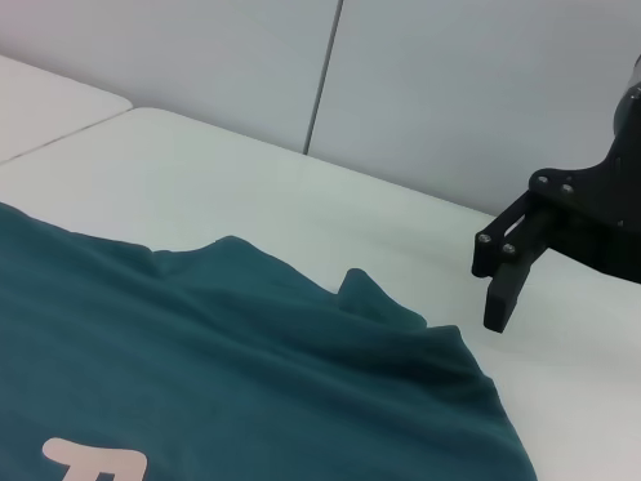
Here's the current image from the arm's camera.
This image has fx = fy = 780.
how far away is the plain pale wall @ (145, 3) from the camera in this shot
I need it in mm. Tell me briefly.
About 791 mm from the camera.
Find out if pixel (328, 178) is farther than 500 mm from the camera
yes
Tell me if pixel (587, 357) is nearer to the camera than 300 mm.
no
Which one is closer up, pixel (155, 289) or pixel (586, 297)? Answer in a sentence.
Pixel (155, 289) is closest.
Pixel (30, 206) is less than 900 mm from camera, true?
yes
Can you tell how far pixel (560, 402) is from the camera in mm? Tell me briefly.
Maybe 487 mm.
